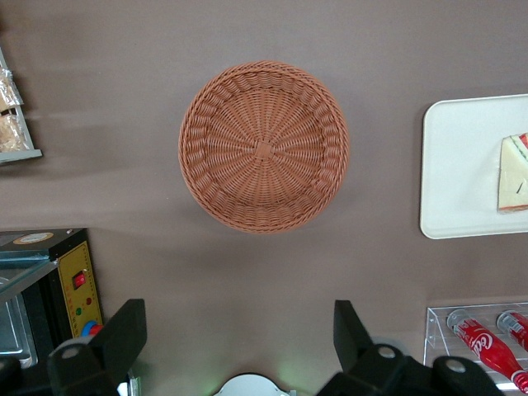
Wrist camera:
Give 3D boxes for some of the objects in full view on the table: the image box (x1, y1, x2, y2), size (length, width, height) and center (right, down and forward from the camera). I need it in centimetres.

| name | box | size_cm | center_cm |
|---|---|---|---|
| brown wicker basket | [179, 61, 349, 233] | [28.4, 28.0, 5.9] | [0.1, -8.4, 57.7] |

